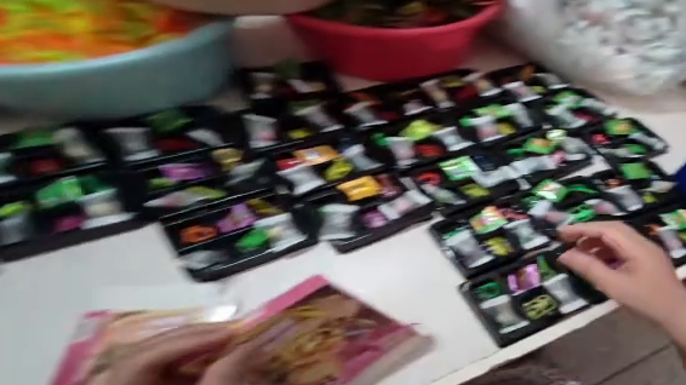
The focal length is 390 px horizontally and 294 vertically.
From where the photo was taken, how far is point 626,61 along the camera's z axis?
520 mm

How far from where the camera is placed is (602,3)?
1.749 ft

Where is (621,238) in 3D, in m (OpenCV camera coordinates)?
(0.192, 0.040, 0.236)

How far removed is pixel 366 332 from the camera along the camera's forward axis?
0.31 metres

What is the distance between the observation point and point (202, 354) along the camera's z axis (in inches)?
11.01

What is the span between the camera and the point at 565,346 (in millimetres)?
833

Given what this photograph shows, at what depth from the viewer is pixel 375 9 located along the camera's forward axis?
61.4 cm

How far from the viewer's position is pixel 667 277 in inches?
8.38

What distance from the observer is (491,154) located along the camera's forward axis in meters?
0.50

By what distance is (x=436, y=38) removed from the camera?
574 millimetres
